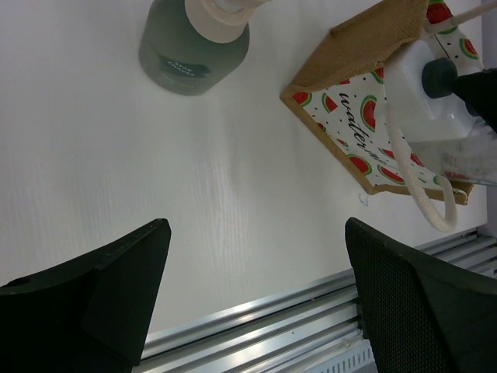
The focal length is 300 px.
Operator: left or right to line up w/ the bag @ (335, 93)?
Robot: right
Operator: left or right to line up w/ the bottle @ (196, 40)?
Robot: left
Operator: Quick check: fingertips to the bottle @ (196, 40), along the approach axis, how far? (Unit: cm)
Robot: 14.6 cm
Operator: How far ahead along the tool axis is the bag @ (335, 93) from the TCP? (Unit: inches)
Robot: 9.2 in
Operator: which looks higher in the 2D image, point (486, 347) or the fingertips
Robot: the fingertips
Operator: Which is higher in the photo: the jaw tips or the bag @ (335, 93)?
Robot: the bag @ (335, 93)
